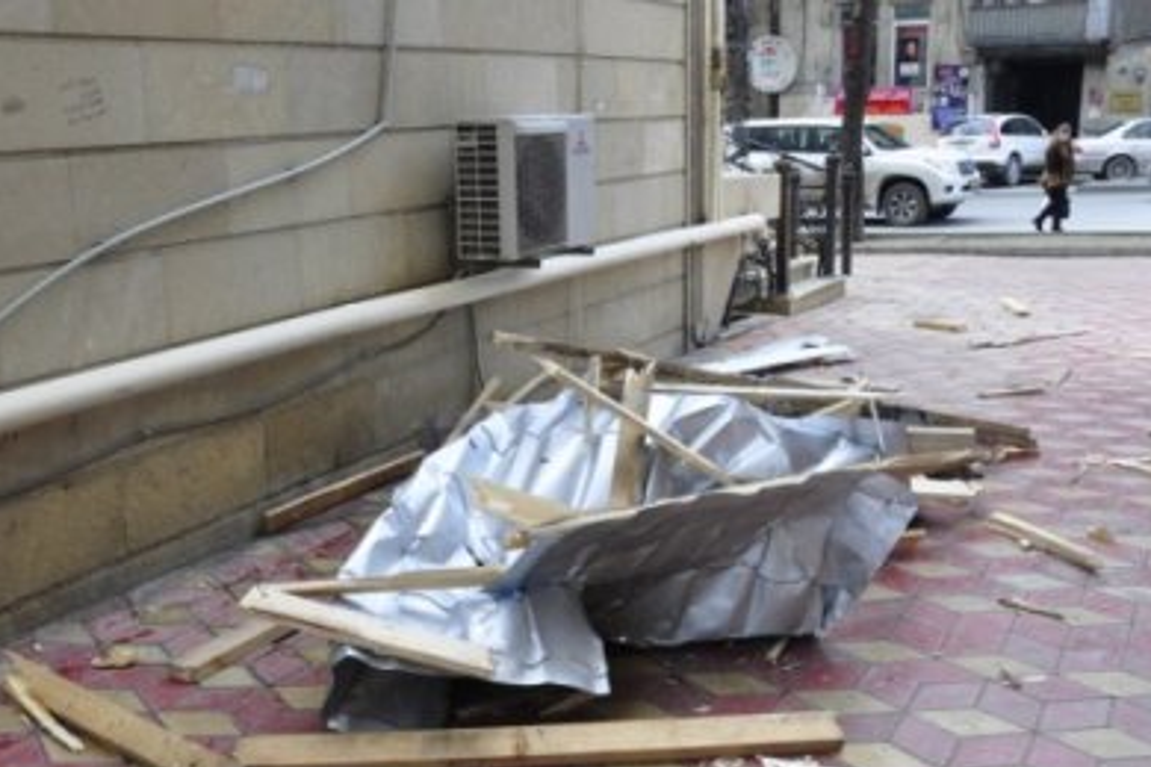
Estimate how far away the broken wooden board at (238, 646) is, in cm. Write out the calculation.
Edge pixels: (171, 678), (278, 622)
True size ~ 35.4 cm
Size in pixels = sqrt((278 - 171)**2 + (678 - 622)**2) = 121 px
Focal length ~ 1360 px
Distance = focal length * true size / size in pixels = 1360 * 35.4 / 121 = 397.9 cm
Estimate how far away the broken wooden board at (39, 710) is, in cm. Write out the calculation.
Edge pixels: (0, 675), (79, 751)
True size ~ 29.0 cm
Size in pixels = sqrt((79 - 0)**2 + (751 - 675)**2) = 110 px
Distance = focal length * true size / size in pixels = 1360 * 29.0 / 110 = 358.5 cm
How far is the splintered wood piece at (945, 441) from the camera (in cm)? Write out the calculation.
Edge pixels: (905, 439), (976, 439)
True size ~ 29.7 cm
Size in pixels = 976 - 905 = 71 px
Distance = focal length * true size / size in pixels = 1360 * 29.7 / 71 = 568.9 cm
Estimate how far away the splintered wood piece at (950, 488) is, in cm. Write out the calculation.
Edge pixels: (910, 486), (981, 492)
True size ~ 27.8 cm
Size in pixels = sqrt((981 - 910)**2 + (492 - 486)**2) = 71 px
Distance = focal length * true size / size in pixels = 1360 * 27.8 / 71 = 532.5 cm
